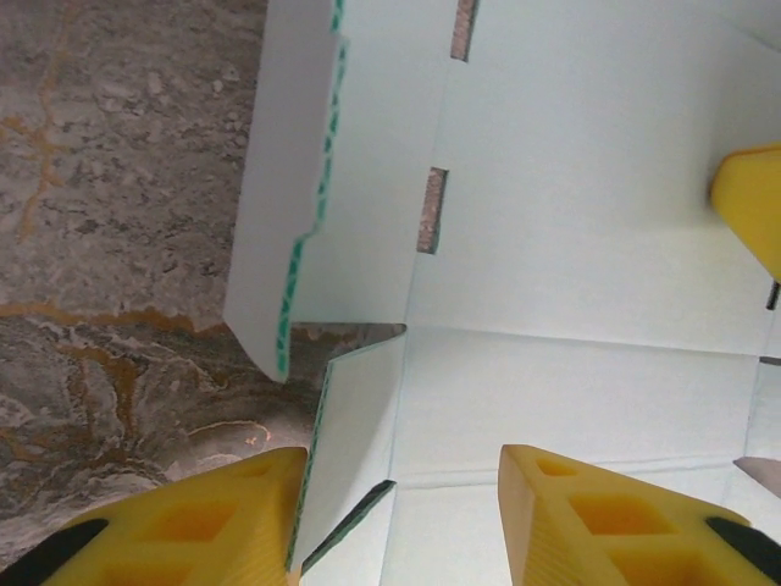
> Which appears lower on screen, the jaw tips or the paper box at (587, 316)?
the jaw tips
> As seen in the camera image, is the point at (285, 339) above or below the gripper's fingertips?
above
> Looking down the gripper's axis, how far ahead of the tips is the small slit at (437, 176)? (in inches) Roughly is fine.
~2 inches
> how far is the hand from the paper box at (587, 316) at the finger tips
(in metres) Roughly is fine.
~0.08 metres
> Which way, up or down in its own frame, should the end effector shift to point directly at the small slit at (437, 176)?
up
